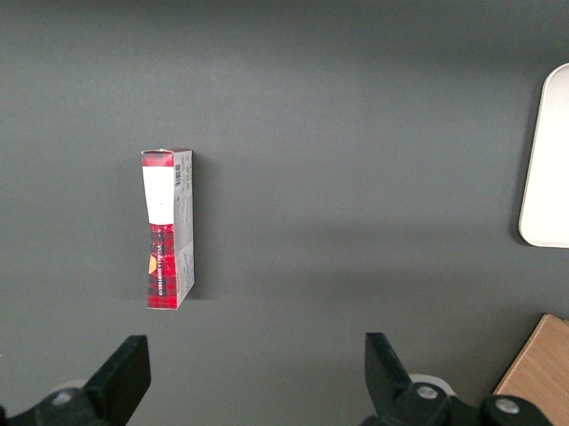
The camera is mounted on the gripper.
Along the viewing direction, how far away is pixel 410,55? 50.5 centimetres.
Compute the depth of pixel 373,212 in camera coordinates. 54.5 centimetres.
Tell me the distance between the camera and pixel 257,388. 59.4 centimetres.
how far is pixel 480,233 from pixel 373,212 in real life 16.6 centimetres.
how far between pixel 7,233 and pixel 410,55 63.1 centimetres.
How much distance lies between pixel 257,388 and pixel 358,314, point to point? 20.4 centimetres.
Pixel 358,314 closer than 38 centimetres to the lens? Answer yes or no. No.
